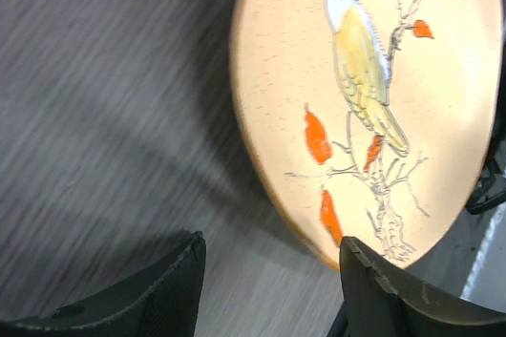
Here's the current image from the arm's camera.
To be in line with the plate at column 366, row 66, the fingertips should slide 45 mm right.
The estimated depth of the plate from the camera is 186 mm.
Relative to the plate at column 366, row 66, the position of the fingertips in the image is lower.
